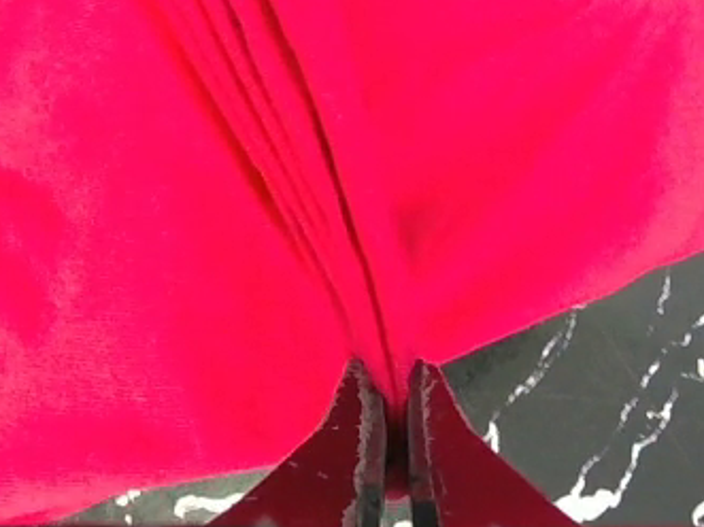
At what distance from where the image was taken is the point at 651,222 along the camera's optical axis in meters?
0.218

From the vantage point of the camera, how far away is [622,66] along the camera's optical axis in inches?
8.27

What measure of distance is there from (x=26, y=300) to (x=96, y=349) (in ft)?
0.053

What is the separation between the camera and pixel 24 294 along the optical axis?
0.165m

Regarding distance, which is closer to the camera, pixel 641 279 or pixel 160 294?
pixel 160 294

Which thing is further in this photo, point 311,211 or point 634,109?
point 634,109

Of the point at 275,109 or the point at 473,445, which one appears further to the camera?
the point at 275,109

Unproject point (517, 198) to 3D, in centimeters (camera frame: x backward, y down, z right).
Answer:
(-19.9, -1.6, 4.0)

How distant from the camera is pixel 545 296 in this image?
208 millimetres

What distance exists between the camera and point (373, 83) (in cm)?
18.5

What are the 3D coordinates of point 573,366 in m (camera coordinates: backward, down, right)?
(-0.234, 0.029, 0.063)

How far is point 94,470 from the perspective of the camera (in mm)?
171

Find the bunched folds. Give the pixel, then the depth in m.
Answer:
(143,75), 0.170 m

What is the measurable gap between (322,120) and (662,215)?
104 millimetres

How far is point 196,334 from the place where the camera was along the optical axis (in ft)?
0.573

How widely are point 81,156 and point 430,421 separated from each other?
0.095 m

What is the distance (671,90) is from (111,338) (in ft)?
0.504

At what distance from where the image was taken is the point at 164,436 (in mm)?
174
